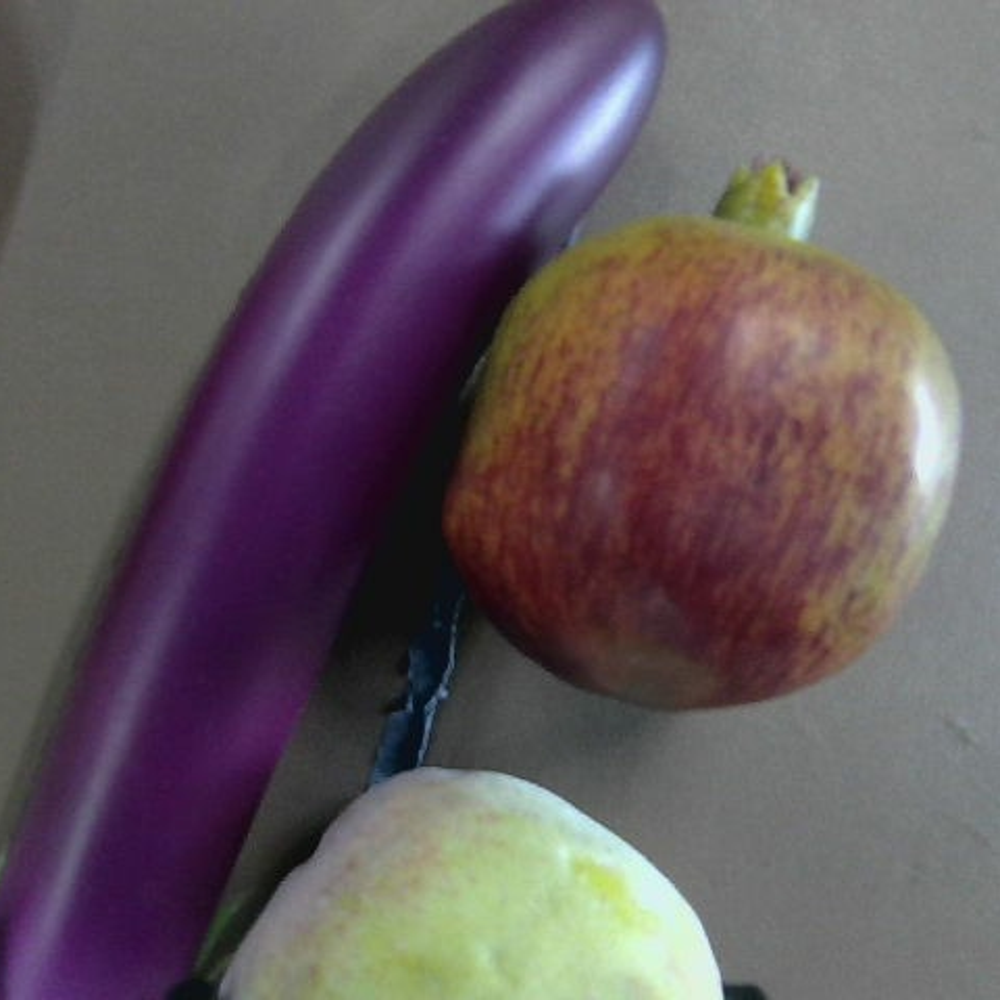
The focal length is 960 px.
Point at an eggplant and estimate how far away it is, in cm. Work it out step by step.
Pixel: (469, 176)
Edge pixels: (182, 425), (380, 531)
Apparent size = sqrt((380 - 182)**2 + (531 - 425)**2) = 225 px
True size ~ 3.9 cm
Depth = focal length * true size / apparent size = 960 * 3.9 / 225 = 16.6 cm
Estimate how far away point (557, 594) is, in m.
0.134
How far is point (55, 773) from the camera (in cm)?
16.1
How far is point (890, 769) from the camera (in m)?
0.193
